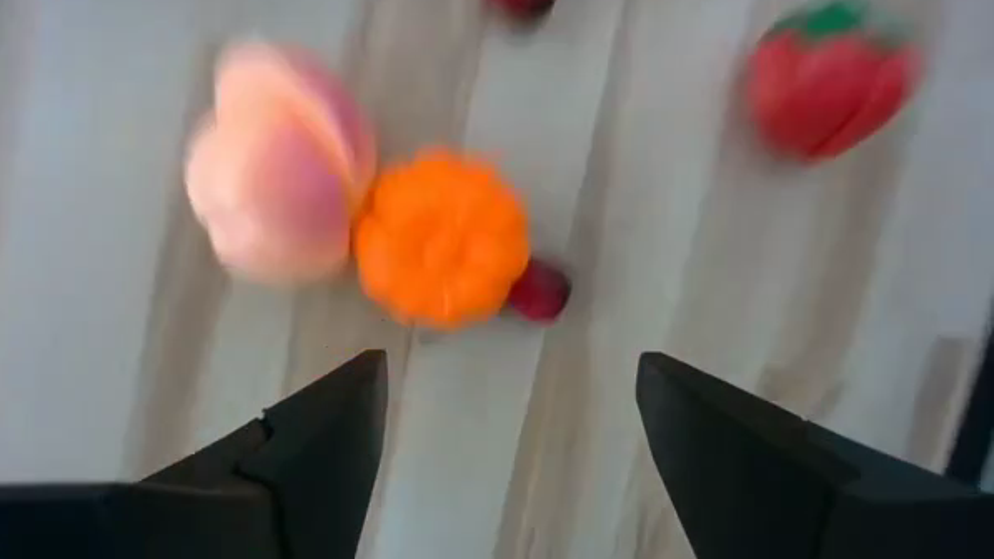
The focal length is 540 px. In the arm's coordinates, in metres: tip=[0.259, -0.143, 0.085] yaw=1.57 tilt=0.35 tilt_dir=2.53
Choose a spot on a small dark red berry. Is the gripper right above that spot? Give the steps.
Small dark red berry: pixel (540, 288)
Spot straight below the gripper: (449, 322)
Offset right in the picture ~ 0.025 m
Offset up in the picture ~ 0.012 m
Picture right, in the arm's axes = (cos(yaw), sin(yaw)) = (cos(1.57), sin(1.57)) = (0.001, 1.000)
Picture up, in the arm's axes = (-sin(yaw), cos(yaw)) = (-1.000, 0.001)
Move = offset right * picture right + offset up * picture up = 0.025 * (0.001, 1.000) + 0.012 * (-1.000, 0.001) = (-0.012, 0.025) m
New position = tip + move = (0.259, -0.143) + (-0.012, 0.025) = (0.247, -0.118) m
Distance to move = sqrt((-0.012)**2 + 0.025**2) = 0.028 m
Lined up (within 0.02 m)? 0.028 >= 0.02, so no
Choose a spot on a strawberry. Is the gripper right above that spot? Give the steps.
Strawberry: pixel (829, 77)
Spot straight below the gripper: (449, 322)
Offset right in the picture ~ 0.108 m
Offset up in the picture ~ 0.075 m
Picture right, in the arm's axes = (cos(yaw), sin(yaw)) = (cos(1.57), sin(1.57)) = (0.001, 1.000)
Picture up, in the arm's axes = (-sin(yaw), cos(yaw)) = (-1.000, 0.001)
Move = offset right * picture right + offset up * picture up = 0.108 * (0.001, 1.000) + 0.075 * (-1.000, 0.001) = (-0.075, 0.108) m
New position = tip + move = (0.259, -0.143) + (-0.075, 0.108) = (0.184, -0.035) m
Distance to move = sqrt((-0.075)**2 + 0.108**2) = 0.131 m
Lined up (within 0.02 m)? 0.131 >= 0.02, so no
